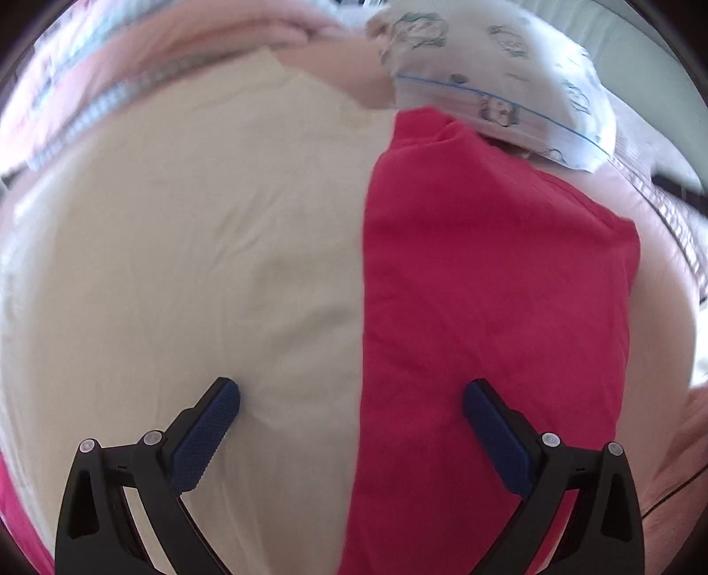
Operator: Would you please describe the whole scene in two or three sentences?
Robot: A two-fingered black gripper with blue pads is held over a cream cloth and a pinkish-red cloth that lie side by side. Behind them is a white item printed with small drawings, along with more soft, pale pink and light blue fabric. The corners of the picture are darkened, as if seen through a wide lens.
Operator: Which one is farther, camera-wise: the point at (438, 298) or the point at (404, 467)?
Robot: The point at (438, 298)
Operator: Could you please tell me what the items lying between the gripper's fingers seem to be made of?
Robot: Soft woven or knit fabric.
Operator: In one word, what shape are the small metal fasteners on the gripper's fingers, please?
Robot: Round
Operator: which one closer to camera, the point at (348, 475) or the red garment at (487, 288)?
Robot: The point at (348, 475)
